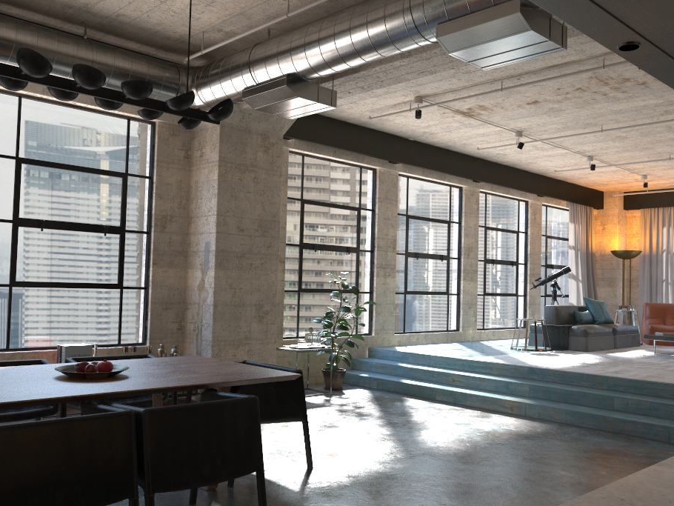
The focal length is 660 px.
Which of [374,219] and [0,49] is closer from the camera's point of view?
[0,49]

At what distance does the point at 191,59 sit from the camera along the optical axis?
7.21m

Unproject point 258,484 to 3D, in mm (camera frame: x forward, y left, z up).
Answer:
(3505, 423, -1239)

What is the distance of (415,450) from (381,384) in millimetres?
3113

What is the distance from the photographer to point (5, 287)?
6.30 metres

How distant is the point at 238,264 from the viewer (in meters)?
7.45

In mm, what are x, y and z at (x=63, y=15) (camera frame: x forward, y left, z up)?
(6075, 2548, 2213)

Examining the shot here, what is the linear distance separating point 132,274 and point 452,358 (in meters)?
4.22

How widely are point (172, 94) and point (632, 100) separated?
17.4 feet

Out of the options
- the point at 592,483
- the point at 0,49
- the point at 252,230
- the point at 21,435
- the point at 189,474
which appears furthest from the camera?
the point at 252,230

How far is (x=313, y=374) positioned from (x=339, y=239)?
1.96 metres

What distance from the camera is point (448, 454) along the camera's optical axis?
17.7ft

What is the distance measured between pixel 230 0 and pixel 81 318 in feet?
11.7

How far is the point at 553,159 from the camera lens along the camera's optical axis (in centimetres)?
1153

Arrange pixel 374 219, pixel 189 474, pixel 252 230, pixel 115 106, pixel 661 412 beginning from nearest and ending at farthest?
pixel 189 474
pixel 115 106
pixel 661 412
pixel 252 230
pixel 374 219

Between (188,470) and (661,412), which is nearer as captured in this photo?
(188,470)

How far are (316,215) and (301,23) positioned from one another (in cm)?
344

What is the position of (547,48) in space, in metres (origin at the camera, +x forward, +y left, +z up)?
(4.61, -1.47, 1.42)

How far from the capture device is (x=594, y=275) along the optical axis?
14.6 metres

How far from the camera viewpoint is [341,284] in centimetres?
861

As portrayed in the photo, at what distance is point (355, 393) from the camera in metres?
8.29

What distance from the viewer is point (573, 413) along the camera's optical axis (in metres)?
6.75

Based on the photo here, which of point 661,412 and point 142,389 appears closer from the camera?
point 142,389
